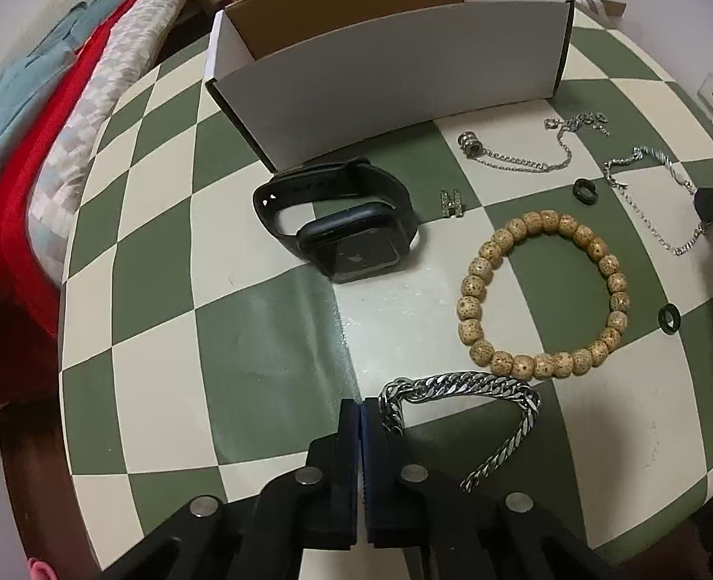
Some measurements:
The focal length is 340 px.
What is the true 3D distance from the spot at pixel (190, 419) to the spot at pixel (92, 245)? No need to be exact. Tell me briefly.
7 inches
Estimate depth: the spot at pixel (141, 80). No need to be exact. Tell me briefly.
That's 12 inches.
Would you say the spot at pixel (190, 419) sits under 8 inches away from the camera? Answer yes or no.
Yes.
